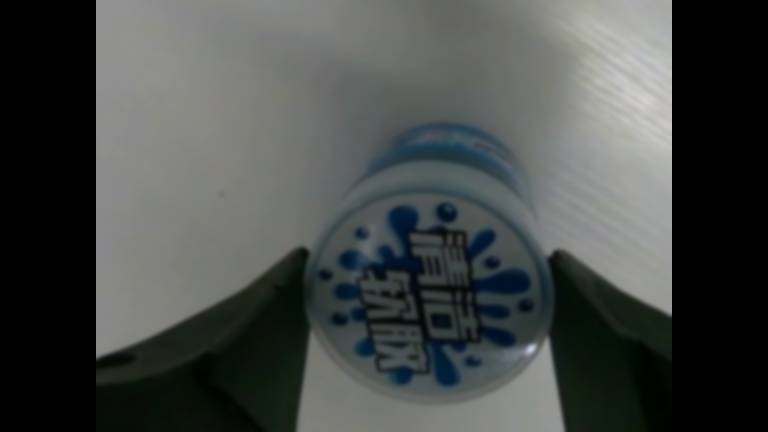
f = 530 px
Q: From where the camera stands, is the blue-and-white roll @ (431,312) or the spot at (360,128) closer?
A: the blue-and-white roll @ (431,312)
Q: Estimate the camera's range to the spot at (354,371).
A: approximately 5.6 inches
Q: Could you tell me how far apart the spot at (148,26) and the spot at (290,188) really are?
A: approximately 3.2 inches
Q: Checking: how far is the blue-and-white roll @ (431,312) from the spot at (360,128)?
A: approximately 3.6 inches
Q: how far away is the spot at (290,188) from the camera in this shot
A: approximately 8.5 inches
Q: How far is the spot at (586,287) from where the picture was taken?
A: approximately 4.2 inches
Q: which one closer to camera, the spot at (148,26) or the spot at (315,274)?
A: the spot at (315,274)
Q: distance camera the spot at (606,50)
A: approximately 6.7 inches
